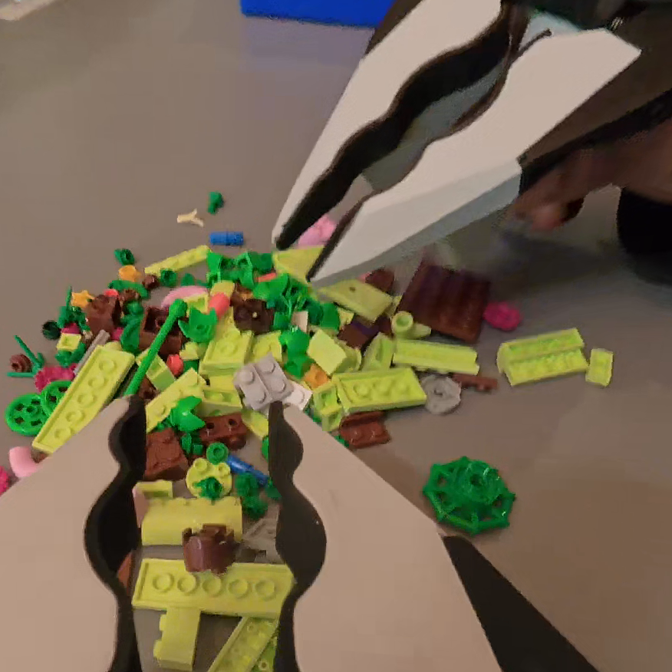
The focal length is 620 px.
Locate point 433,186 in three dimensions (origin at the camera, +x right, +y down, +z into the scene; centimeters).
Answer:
(2.5, -4.0, 20.2)

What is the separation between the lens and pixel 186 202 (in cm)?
32.2

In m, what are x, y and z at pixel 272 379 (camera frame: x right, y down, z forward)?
(-0.024, 0.017, 0.223)

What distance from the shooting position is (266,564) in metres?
0.172

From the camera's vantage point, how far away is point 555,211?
0.896 ft

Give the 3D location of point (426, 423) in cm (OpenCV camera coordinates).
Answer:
(3.1, 3.5, 24.0)

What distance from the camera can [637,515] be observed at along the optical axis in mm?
224

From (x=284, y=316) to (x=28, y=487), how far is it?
15.3 cm

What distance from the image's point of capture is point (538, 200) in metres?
0.256

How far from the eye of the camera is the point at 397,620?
0.253ft

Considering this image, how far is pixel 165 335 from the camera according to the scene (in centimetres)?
22.8

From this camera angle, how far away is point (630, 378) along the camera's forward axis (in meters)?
0.274

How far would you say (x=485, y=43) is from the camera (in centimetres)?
22.4
